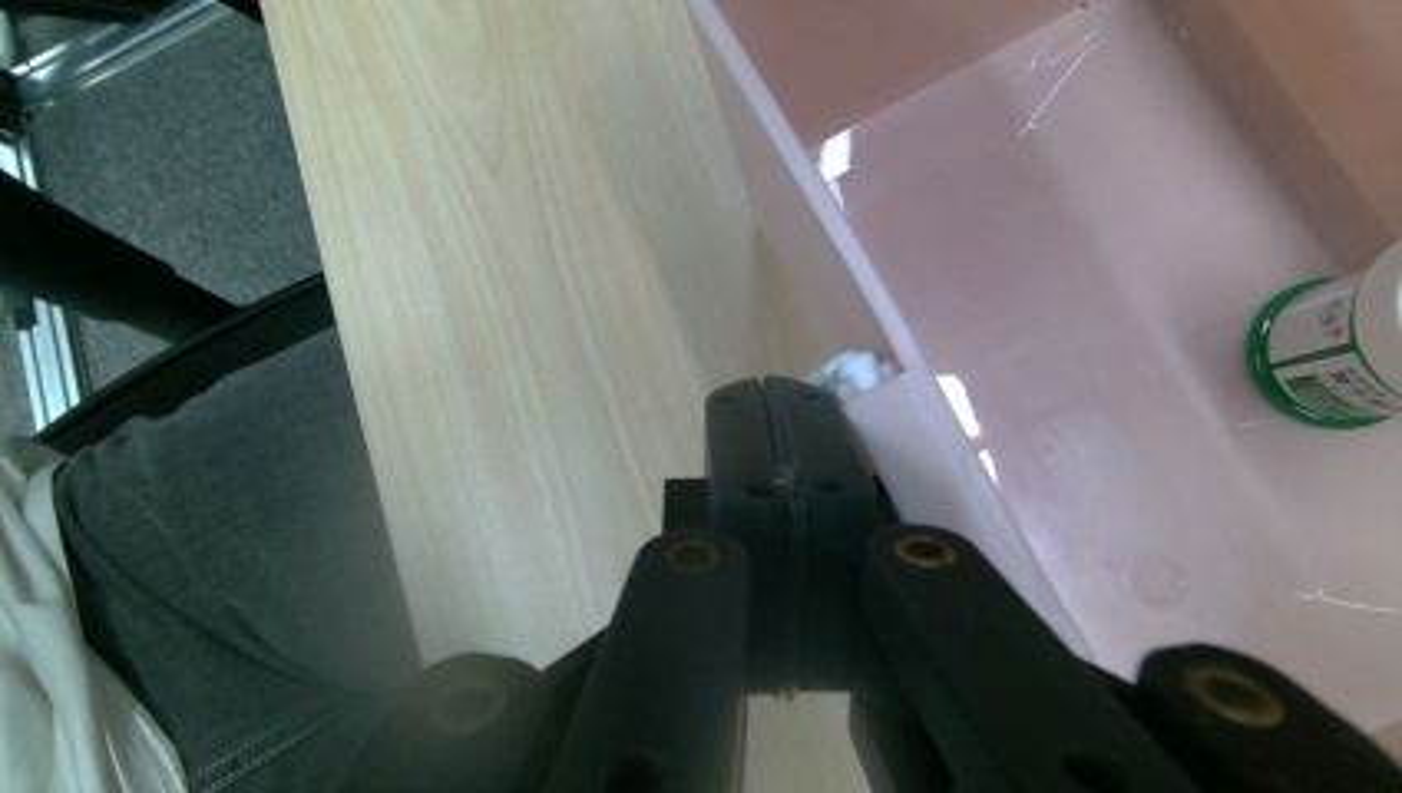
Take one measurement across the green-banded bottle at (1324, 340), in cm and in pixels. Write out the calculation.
Real size ~ 3.8 cm
Edge pixels: (1324, 279), (1324, 427)
Size in pixels = 427 - 279 = 148 px
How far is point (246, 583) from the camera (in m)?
0.313
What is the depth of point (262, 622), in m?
0.315
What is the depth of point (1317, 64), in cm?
19.9
